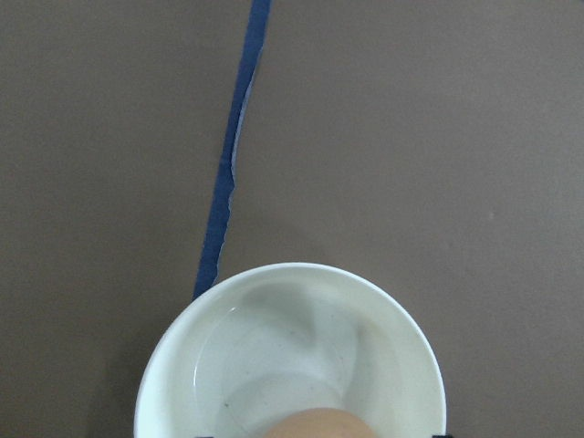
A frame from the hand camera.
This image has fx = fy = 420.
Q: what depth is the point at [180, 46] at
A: 21.0 centimeters
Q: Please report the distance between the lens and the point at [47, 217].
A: 20.1 centimeters
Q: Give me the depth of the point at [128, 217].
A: 20.6 centimeters
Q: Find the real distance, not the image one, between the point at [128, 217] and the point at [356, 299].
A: 11.7 centimeters
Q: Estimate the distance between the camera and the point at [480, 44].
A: 22.9 centimeters
